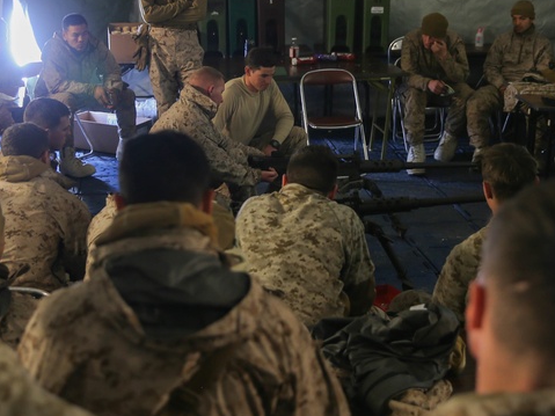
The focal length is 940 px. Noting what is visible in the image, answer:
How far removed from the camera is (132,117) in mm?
7636

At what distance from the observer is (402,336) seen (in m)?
2.83

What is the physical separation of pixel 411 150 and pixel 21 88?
343 cm

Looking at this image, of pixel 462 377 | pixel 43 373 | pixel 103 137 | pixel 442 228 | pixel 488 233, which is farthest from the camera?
pixel 103 137

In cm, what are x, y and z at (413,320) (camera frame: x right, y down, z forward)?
(41, 33, 283)

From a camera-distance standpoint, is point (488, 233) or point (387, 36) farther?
point (387, 36)

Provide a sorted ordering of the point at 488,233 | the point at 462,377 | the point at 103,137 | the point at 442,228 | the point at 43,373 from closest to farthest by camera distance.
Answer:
the point at 488,233
the point at 43,373
the point at 462,377
the point at 442,228
the point at 103,137

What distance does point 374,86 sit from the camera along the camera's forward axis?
8.32 metres

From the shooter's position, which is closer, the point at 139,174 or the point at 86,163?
the point at 139,174

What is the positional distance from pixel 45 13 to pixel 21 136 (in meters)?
4.63

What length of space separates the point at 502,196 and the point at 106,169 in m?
4.63

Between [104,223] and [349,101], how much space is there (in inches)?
225

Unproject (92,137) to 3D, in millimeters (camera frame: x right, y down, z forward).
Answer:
(-1559, -597, 7914)

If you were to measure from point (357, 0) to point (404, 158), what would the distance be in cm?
160

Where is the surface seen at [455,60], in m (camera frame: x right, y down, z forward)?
(1.53, -1.26, 7.97)

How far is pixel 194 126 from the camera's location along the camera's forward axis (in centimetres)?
562

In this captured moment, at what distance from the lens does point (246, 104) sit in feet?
20.9

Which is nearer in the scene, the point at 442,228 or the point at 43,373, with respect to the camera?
the point at 43,373

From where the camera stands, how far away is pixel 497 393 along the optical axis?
114 cm

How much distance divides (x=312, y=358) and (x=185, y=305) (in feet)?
1.17

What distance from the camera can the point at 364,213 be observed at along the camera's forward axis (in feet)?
15.7

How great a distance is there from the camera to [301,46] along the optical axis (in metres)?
8.66

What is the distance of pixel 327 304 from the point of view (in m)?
3.50
